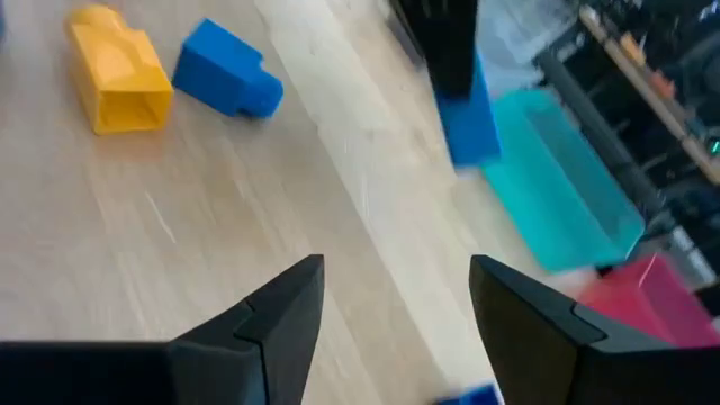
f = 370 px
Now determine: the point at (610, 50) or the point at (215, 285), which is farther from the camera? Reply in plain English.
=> Farther: the point at (610, 50)
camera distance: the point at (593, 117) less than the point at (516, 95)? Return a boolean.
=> False
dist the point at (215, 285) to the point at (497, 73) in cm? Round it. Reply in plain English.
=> I'd say 33 centimetres.
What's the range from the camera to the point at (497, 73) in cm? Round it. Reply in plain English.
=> About 36 centimetres.
